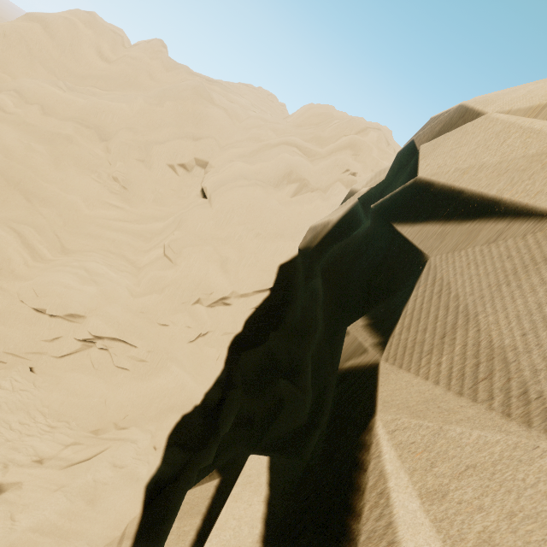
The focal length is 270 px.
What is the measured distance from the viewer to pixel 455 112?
260cm

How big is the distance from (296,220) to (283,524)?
999 cm

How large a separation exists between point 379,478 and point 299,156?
12277mm

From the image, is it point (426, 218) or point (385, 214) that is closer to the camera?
point (426, 218)

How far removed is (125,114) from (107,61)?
4773 millimetres

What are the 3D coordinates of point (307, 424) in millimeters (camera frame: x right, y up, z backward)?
(416, -1857, -3367)

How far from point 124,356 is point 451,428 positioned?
37.5 ft

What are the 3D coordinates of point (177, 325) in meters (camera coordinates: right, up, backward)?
(-3.66, -1.97, -10.41)

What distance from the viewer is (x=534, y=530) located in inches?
29.4

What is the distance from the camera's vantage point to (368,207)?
4336 millimetres

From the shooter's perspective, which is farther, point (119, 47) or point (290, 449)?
point (119, 47)

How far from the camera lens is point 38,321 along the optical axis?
32.2ft

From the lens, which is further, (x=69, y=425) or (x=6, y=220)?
(x=6, y=220)

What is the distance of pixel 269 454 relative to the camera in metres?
2.78

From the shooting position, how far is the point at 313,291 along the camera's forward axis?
240 inches

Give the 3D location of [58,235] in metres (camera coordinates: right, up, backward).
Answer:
(-8.73, 1.54, -11.10)

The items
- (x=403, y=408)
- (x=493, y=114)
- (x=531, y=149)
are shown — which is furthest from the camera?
(x=493, y=114)

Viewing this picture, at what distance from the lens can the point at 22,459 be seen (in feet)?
26.4

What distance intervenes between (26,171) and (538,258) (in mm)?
15337

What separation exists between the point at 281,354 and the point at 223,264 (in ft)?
14.4

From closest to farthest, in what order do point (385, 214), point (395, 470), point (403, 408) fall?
point (395, 470) < point (403, 408) < point (385, 214)

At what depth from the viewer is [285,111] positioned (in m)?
28.1

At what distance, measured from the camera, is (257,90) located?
85.7 ft
